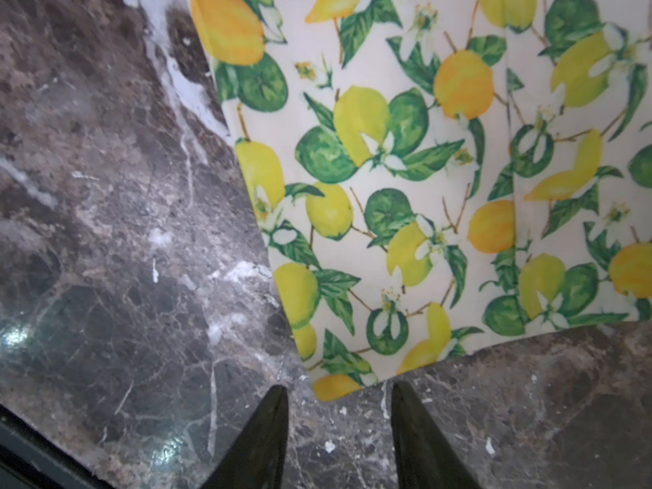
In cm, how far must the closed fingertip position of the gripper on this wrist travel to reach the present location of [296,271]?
4.8

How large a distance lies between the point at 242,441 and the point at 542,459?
163 millimetres

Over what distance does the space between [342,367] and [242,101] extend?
0.369 feet

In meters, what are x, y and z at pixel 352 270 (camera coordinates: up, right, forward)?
(-0.011, 0.012, 0.118)

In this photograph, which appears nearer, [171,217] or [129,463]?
[171,217]

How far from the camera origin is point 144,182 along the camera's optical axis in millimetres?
112

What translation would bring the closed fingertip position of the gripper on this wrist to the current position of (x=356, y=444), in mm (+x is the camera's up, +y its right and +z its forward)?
(-43, 11, 41)

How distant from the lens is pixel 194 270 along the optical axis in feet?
0.388

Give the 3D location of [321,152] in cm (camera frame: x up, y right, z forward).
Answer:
(3.4, -0.1, 10.9)

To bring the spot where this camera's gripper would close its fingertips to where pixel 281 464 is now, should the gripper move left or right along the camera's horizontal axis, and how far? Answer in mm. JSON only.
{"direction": "left", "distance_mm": 18}

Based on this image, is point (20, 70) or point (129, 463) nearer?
point (20, 70)

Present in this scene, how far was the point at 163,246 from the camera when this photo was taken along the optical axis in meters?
0.116

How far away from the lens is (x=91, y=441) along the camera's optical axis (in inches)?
5.25

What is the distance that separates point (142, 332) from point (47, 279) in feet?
0.136

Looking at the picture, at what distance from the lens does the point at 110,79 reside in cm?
10.5

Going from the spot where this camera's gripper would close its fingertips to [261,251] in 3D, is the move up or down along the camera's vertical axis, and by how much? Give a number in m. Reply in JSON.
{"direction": "up", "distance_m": 0.047}

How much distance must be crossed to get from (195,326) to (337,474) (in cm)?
9.9

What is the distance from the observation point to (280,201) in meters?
0.112

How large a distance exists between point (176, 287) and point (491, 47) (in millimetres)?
155

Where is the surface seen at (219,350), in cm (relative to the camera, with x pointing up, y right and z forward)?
(-4.4, -4.7, 12.5)

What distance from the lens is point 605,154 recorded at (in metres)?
0.107

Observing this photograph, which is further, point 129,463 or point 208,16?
point 129,463

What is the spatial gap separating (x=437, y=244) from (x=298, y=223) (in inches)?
2.37

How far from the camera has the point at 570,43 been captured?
0.327 ft

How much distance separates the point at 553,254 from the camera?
0.380 ft
